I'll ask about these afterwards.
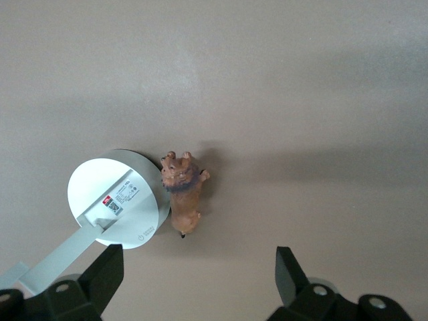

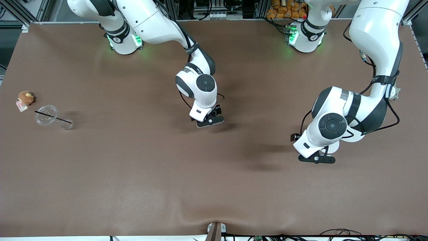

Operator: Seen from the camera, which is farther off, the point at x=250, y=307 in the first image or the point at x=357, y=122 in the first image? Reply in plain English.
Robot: That would be the point at x=250, y=307 in the first image.
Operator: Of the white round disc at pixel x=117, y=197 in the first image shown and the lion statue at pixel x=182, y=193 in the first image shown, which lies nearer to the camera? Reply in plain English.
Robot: The lion statue is closest.
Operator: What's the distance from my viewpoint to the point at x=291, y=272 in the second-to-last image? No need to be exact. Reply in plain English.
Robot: The camera is 5 in from the point at x=291, y=272 in the second-to-last image.
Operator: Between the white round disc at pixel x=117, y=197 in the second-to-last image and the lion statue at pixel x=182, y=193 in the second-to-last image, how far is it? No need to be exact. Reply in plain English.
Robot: My estimate is 4 in.
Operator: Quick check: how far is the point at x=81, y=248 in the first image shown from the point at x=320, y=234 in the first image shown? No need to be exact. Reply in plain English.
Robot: I get 10 in.
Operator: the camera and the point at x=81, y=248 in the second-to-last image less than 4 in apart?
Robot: No.
